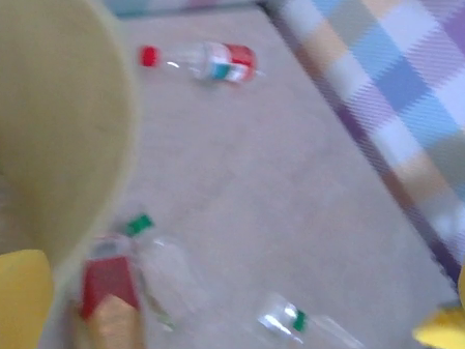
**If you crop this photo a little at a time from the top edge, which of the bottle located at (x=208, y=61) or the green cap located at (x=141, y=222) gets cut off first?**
the bottle

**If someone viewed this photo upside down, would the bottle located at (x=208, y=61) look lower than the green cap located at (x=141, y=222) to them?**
yes

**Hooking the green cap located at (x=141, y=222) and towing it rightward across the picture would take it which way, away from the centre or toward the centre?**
toward the centre

